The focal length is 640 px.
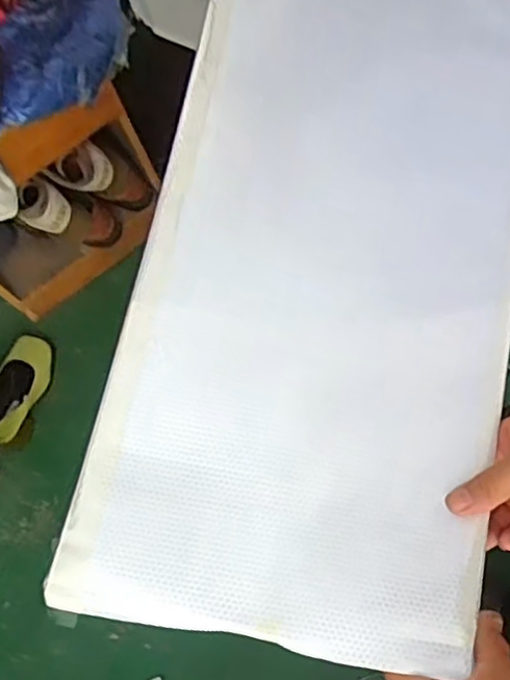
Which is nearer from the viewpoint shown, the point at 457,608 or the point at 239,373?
the point at 457,608

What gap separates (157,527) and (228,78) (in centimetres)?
35.3

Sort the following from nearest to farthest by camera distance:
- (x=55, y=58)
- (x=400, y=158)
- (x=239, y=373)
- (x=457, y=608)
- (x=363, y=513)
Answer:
(x=457, y=608)
(x=363, y=513)
(x=239, y=373)
(x=400, y=158)
(x=55, y=58)

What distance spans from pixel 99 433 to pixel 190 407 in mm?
64

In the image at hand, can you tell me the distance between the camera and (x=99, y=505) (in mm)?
436

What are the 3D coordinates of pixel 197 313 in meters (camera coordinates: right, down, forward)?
(-0.037, -0.013, 0.480)

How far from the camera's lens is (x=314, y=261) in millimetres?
510

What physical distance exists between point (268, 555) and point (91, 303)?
1.23m

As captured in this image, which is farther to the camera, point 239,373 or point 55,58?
point 55,58

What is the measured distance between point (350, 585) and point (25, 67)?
0.90m

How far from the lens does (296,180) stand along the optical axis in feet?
1.78

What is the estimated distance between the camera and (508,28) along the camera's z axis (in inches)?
22.43

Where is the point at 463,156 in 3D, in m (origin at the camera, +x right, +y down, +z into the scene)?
(0.177, -0.148, 0.549)

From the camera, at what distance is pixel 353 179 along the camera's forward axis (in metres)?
0.55

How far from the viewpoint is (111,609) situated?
412mm

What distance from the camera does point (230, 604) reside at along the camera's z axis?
401 mm

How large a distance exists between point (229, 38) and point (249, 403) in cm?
29.8

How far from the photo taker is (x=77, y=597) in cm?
41.7

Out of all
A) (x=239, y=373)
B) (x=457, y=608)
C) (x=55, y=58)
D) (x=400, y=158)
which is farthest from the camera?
(x=55, y=58)

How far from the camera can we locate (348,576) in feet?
1.30

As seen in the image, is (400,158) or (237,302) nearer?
(237,302)

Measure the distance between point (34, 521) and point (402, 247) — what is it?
116.8cm

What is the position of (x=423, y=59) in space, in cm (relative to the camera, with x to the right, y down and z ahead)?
(14.9, -23.2, 58.5)
